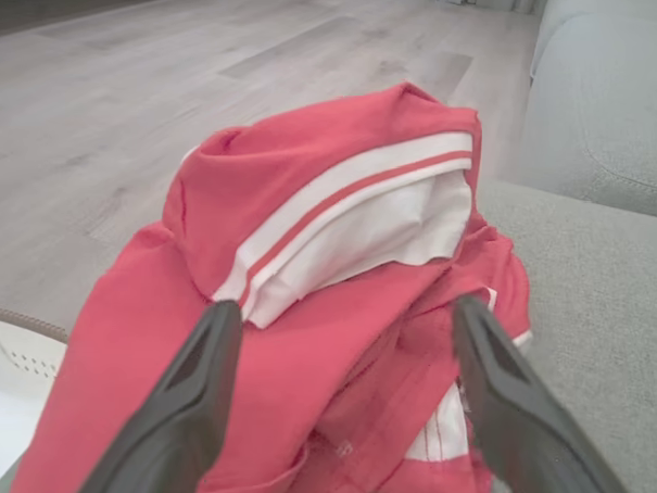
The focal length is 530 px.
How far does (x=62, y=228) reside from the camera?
3.185 feet

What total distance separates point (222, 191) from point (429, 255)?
0.090m

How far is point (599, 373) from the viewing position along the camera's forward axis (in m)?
0.254

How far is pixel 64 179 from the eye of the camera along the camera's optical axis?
1107mm

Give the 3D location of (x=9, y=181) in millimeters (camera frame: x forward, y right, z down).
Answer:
(1087, -646, -131)

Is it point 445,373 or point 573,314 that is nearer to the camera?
point 445,373

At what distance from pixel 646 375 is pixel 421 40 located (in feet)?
7.990

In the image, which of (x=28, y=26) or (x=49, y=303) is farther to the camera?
(x=28, y=26)

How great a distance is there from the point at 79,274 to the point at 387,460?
0.794 metres

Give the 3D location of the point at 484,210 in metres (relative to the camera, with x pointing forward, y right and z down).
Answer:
(0.399, 0.118, -0.027)

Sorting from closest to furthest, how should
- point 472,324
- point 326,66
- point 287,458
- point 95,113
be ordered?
point 472,324 → point 287,458 → point 95,113 → point 326,66

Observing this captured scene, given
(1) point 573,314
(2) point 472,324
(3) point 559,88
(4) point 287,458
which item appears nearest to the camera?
(2) point 472,324

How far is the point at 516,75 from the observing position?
2157 mm

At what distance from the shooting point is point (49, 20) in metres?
2.099

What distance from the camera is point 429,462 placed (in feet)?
0.649

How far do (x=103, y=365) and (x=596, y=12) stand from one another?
1.613m

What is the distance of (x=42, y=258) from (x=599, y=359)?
2.890ft

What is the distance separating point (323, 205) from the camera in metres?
0.199

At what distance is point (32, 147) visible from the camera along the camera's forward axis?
1214mm

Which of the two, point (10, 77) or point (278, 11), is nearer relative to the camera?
point (10, 77)

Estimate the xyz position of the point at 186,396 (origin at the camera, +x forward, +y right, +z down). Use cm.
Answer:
(8.0, -2.2, 2.3)

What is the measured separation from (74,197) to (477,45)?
2.061m

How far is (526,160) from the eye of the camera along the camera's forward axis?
0.891m
